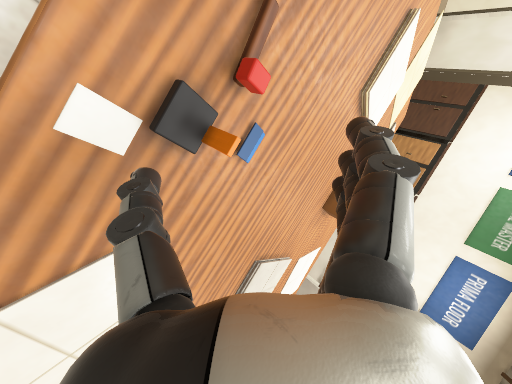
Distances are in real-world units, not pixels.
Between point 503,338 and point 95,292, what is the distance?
6.21 m

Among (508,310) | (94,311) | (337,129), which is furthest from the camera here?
(508,310)

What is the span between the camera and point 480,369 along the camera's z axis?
3.35 meters

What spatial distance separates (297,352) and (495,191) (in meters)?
6.34

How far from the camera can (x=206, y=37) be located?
41.5 cm

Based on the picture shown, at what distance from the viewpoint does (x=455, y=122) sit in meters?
4.16

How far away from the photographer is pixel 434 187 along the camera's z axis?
14.216 feet

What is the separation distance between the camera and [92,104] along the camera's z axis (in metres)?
0.33

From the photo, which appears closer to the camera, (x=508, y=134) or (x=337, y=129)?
(x=337, y=129)

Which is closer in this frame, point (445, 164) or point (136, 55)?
point (136, 55)

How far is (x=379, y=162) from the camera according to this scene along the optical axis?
2.82 inches

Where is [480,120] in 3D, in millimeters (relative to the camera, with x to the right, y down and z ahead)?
(5271, -1679, 4235)

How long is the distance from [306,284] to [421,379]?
18.107ft

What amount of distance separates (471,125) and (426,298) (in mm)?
4165

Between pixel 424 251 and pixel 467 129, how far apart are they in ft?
10.17

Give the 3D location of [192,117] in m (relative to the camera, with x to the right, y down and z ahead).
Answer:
(-0.154, -0.181, 0.438)

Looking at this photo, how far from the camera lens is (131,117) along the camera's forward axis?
0.38m

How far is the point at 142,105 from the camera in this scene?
15.20 inches

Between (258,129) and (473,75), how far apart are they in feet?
12.39

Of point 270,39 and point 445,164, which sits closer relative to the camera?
point 270,39

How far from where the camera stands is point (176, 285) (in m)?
0.07

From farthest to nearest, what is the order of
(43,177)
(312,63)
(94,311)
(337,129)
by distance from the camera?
1. (337,129)
2. (312,63)
3. (94,311)
4. (43,177)

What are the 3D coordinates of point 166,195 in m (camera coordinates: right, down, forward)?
(-0.258, 0.010, 0.521)
